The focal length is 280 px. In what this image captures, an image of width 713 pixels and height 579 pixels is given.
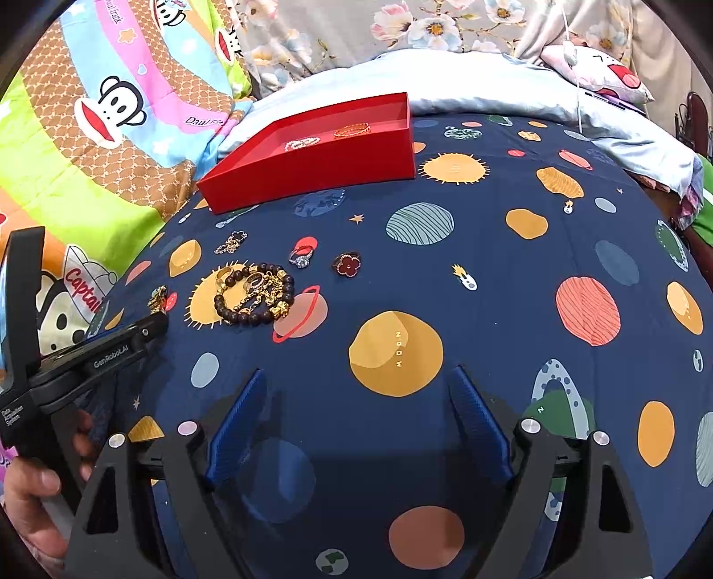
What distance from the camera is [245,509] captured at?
0.094 m

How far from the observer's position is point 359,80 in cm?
64.6

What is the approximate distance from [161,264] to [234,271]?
144mm

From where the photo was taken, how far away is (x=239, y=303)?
18.3cm

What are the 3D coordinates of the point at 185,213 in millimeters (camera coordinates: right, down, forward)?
(-262, -131, 346)

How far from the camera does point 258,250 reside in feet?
0.724

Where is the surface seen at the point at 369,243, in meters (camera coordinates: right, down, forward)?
(0.008, -0.039, 0.190)

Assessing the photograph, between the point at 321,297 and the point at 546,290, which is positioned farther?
the point at 321,297

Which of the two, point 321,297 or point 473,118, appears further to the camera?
point 473,118

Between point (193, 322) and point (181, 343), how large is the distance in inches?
0.77

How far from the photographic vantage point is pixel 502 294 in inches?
5.41

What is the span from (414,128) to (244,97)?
2.619 ft

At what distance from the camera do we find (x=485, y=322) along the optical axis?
130 millimetres

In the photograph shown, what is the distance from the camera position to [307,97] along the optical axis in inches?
21.55

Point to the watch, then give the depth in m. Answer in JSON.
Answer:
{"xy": [158, 298], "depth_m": 0.215}

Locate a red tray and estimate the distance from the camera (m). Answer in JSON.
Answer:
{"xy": [312, 178], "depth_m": 0.243}

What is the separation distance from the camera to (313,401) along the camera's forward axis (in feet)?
0.414

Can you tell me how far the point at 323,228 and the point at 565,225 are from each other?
7.47 inches

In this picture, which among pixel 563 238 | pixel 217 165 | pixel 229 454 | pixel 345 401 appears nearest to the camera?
pixel 229 454
